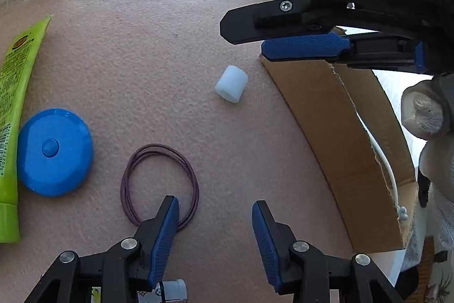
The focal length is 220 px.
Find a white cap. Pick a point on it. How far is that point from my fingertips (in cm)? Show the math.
Where the fingertips would meet: at (215, 202), depth ≈ 13.1 cm
White cap: at (231, 84), depth ≈ 17.3 cm
Ahead = object depth - fingertip depth = 17.3 - 13.1 = 4.2 cm
Right of the fingertips ≈ 1.4 cm
Down from the fingertips ≈ -8.6 cm
Distance = √(ahead² + right² + down²) = √(4.2² + 1.4² + (-8.6)²) = 9.7 cm
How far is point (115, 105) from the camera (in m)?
0.13
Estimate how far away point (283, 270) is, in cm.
6.7
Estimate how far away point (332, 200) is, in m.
0.20
